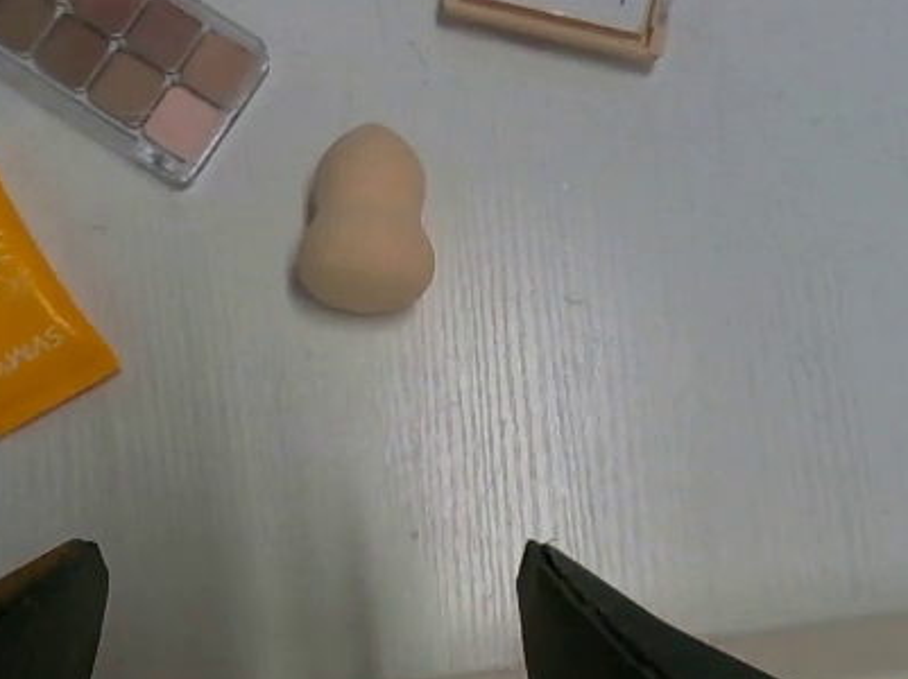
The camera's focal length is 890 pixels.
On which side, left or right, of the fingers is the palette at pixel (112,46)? Left
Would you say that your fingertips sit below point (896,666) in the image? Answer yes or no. No
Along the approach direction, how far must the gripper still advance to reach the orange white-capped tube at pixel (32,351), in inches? 4.4 inches
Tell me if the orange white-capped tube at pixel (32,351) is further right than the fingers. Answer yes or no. No
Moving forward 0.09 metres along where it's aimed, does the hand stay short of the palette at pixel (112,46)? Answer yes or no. Yes
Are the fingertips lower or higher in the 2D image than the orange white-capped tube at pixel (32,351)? Lower
